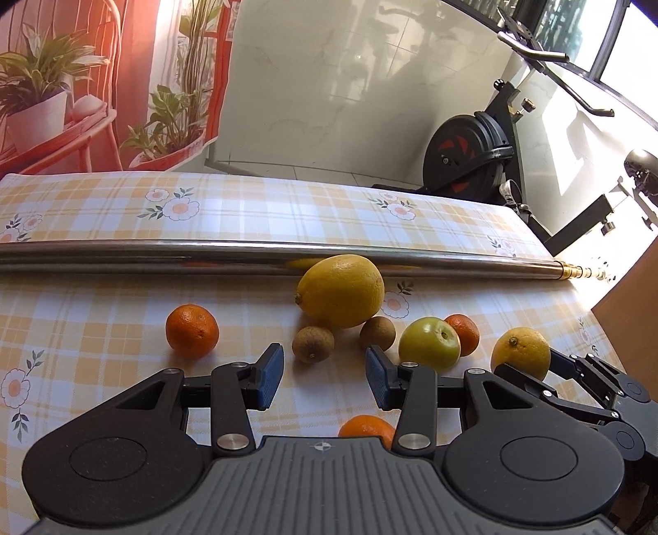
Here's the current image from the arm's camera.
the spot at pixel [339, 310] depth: 210 mm
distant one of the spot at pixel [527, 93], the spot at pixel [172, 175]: The spot at pixel [527, 93]
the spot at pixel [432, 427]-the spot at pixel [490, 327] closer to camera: The spot at pixel [432, 427]
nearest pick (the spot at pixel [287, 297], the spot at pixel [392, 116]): The spot at pixel [287, 297]
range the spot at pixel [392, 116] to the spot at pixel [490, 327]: 1283 mm
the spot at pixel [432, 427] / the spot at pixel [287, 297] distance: 191 mm
